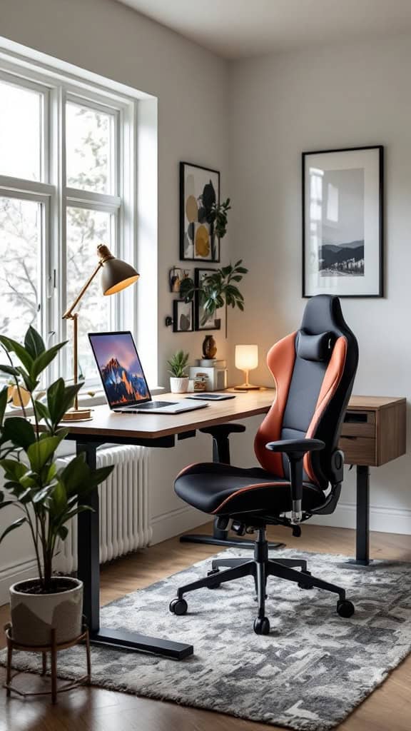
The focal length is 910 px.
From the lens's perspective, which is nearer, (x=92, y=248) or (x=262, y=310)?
(x=92, y=248)

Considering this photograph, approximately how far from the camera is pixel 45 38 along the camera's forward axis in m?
3.85

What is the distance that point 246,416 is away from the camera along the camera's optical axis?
3.83 meters

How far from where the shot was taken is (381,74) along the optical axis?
16.2 ft

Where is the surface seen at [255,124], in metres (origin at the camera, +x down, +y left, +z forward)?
(-1.42, -0.30, 5.34)

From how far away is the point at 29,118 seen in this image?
13.4 ft

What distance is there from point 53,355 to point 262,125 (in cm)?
290

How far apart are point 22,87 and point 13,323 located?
1.04 m

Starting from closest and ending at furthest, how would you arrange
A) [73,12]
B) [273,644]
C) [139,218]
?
[273,644]
[73,12]
[139,218]

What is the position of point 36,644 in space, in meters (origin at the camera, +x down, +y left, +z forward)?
(0.87, 0.53, 2.84)

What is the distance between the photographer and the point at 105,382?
3.80 metres

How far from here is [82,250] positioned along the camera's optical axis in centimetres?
445

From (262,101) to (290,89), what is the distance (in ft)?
0.61

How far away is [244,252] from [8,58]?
203 cm

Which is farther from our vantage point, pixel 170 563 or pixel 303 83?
pixel 303 83

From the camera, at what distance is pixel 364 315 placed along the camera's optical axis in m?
5.04

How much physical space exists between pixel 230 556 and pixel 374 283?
1.69 meters

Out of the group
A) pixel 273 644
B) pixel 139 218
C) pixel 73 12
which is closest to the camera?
pixel 273 644

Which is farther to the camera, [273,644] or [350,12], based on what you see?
[350,12]

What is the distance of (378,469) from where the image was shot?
5.00 metres

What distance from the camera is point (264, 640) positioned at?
3.28 m

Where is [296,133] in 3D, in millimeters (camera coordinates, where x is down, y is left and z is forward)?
(-1335, -523, 5215)

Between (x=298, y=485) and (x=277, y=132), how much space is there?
2.67 meters
